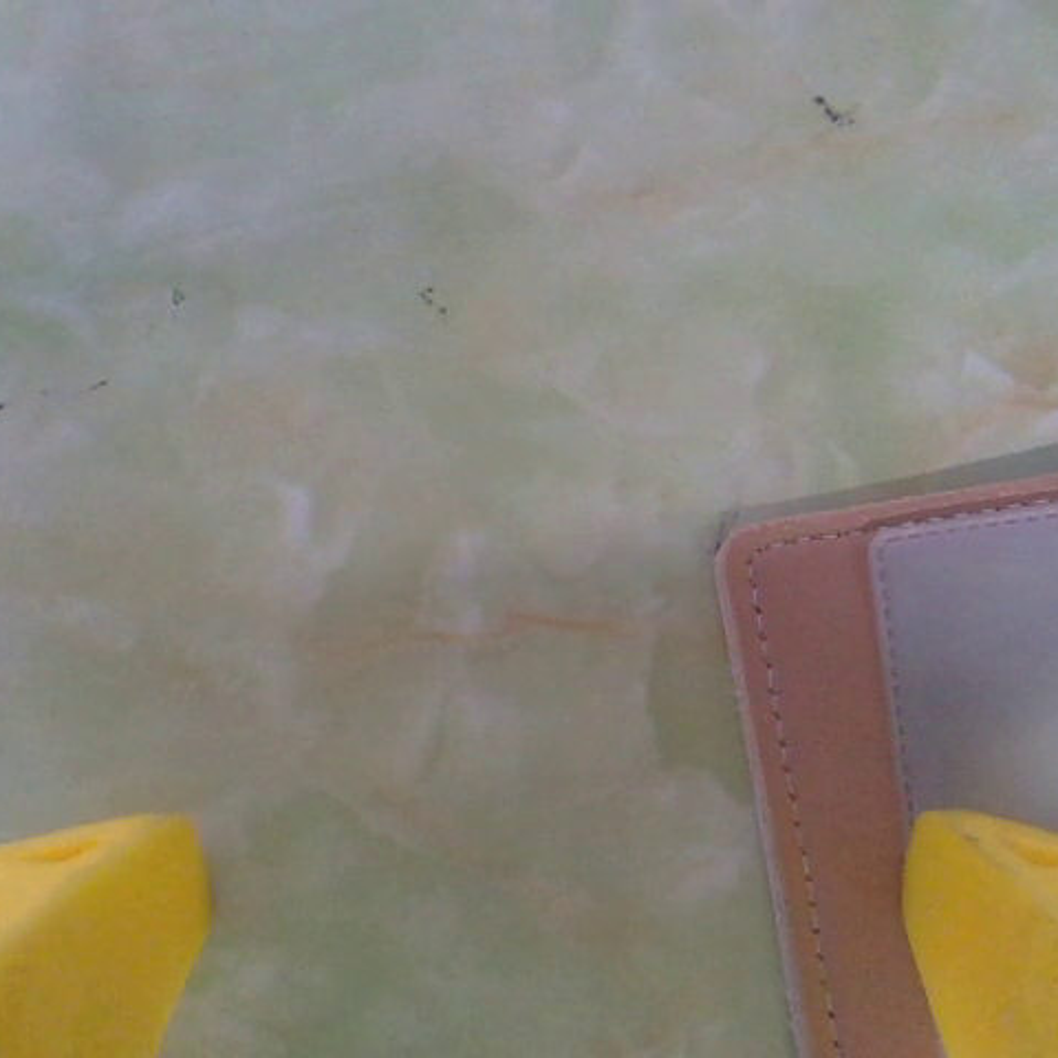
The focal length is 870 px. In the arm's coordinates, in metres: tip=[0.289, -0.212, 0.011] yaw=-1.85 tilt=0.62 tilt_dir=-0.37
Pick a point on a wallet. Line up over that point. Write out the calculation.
Wallet: at (1001, 640)
Where the gripper would land: (547, 797)
Offset right in the picture ≈ 0.052 m
Offset up in the picture ≈ 0.018 m
Picture right, in the arm's axes = (cos(yaw), sin(yaw)) = (cos(-1.85), sin(-1.85)) = (-0.276, -0.961)
Picture up, in the arm's axes = (-sin(yaw), cos(yaw)) = (0.961, -0.276)
Move = offset right × picture right + offset up × picture up = 0.052 × (-0.276, -0.961) + 0.018 × (0.961, -0.276) = (0.003, -0.055) m
Goal = tip + move = (0.289, -0.212) + (0.003, -0.055) = (0.292, -0.267) m
Distance to move = √(0.003² + (-0.055)²) = 0.055 m
Lined up to begin with (within 0.02 m)? 0.055 ≥ 0.02, so no
